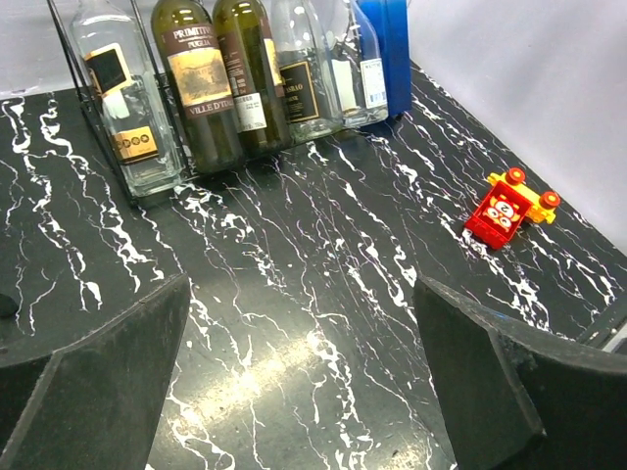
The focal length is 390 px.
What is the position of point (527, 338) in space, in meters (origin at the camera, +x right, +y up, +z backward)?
(0.053, -0.024, -0.091)

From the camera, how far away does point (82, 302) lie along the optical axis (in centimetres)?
41.1

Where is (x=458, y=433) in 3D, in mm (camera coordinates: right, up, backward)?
(46, -59, -116)

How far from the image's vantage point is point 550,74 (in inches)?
26.62

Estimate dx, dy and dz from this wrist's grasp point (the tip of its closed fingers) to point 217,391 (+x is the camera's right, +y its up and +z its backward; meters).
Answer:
(-0.090, -0.140, -0.245)

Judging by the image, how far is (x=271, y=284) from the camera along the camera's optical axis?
1.561ft

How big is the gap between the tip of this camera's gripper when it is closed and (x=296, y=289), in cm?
33.3

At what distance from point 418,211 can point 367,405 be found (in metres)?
0.310

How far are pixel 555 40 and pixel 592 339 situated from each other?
498 millimetres

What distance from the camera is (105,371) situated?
0.253 feet

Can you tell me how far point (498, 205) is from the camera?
0.611 meters

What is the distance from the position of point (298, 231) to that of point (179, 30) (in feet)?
0.928

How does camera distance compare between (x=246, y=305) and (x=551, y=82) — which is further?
(x=551, y=82)

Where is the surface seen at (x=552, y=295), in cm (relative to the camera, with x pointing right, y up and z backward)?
(37.1, -8.6, -57.3)

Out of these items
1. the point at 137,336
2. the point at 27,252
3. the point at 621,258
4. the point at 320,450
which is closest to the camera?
the point at 137,336

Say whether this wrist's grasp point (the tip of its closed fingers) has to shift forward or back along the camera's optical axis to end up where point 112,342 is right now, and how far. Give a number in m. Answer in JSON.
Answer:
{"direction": "back", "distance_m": 0.060}

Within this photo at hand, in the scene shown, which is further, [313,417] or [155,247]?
[155,247]

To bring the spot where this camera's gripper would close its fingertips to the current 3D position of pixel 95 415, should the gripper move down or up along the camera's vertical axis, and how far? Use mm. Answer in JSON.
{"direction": "down", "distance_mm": 18}

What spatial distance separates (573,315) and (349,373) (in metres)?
0.370

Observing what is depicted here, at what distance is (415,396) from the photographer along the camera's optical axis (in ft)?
1.442

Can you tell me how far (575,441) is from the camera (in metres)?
0.073

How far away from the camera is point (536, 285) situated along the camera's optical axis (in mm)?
575

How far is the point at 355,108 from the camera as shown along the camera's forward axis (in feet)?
1.987

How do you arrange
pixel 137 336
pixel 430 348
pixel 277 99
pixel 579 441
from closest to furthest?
pixel 579 441
pixel 137 336
pixel 430 348
pixel 277 99

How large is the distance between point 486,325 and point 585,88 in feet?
2.432

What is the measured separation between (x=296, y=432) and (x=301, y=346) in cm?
9.0

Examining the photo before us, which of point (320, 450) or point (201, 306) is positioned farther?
point (201, 306)
